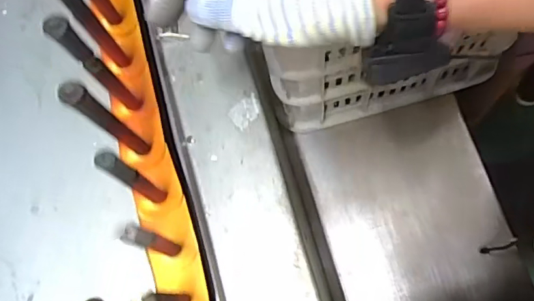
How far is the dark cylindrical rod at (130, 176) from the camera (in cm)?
40.1
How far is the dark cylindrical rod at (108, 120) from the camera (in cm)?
41.0
